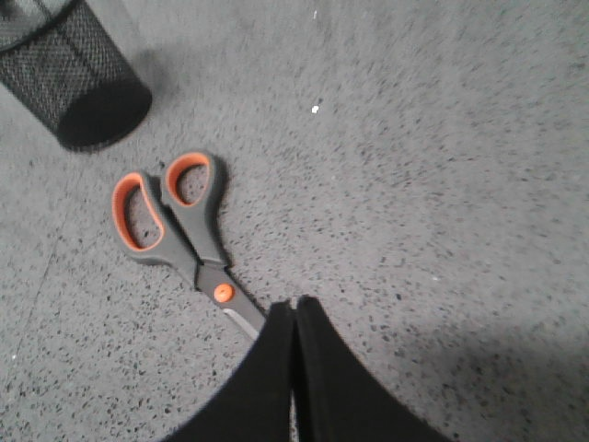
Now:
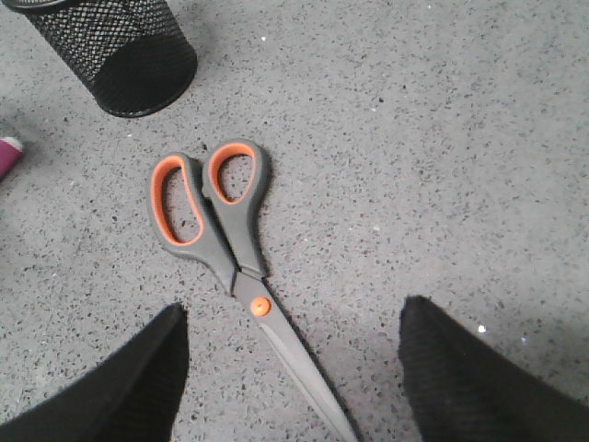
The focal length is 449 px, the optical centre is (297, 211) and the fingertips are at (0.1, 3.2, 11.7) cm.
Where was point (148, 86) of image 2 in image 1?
[105, 118]
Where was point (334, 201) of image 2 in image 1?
[287, 190]
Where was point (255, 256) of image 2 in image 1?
[215, 248]
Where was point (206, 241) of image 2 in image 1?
[167, 243]
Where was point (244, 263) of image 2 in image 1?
[205, 257]
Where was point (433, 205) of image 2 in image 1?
[377, 179]
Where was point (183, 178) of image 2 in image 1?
[142, 191]
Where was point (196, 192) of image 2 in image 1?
[155, 202]
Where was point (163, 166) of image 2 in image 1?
[122, 184]
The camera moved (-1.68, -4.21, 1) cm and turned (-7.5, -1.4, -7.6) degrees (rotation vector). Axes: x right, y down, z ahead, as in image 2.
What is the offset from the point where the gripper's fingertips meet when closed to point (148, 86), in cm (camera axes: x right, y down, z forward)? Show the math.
Same point in image 1: (105, 118)
Lens distortion: small
With the camera's turn undone = (105, 118) rotated by (7.5, 1.4, 7.6) degrees = (129, 31)
Shift in y = 31 − 86 = -55 px
Pixels from centre = 31 − 211 = -180 px
Depth = (focal length × move down − pixels from centre × move ahead) / shift = (449 × (-4.21) − (-180) × 1) / (-55) = (-1890.29 − (-180)) / (-55) = -1710.29 / (-55) = 31.1 cm
Right of the camera = (x − centre x) × depth / focal length = (148 − 297) × 31.1 / 449 = -10.3 cm
Down from the camera = (y − centre y) × depth / focal length = (86 − 211) × 31.1 / 449 = -8.7 cm
Offset = (right, down, depth) − fingertips = (-10.3, -8.7, 31.1) − (0.1, 3.2, 11.7) = (-10.4, -11.9, 19.4) cm
Between the fingers? no
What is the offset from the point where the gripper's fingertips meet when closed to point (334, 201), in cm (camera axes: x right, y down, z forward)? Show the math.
Same point in image 1: (287, 190)
Lens distortion: small
With the camera's turn undone = (287, 190) rotated by (7.5, 1.4, 7.6) degrees = (305, 130)
Shift in y = 130 − 201 = -71 px
Pixels from centre = 130 − 211 = -81 px
Depth = (focal length × move down − pixels from centre × move ahead) / shift = (449 × (-4.21) − (-81) × 1) / (-71) = (-1890.29 − (-81)) / (-71) = -1809.29 / (-71) = 25.5 cm
Right of the camera = (x − centre x) × depth / focal length = (334 − 297) × 25.5 / 449 = 2.1 cm
Down from the camera = (y − centre y) × depth / focal length = (201 − 211) × 25.5 / 449 = -0.6 cm
Offset = (right, down, depth) − fingertips = (2.1, -0.6, 25.5) − (0.1, 3.2, 11.7) = (2.0, -3.8, 13.8) cm
Between the fingers? no
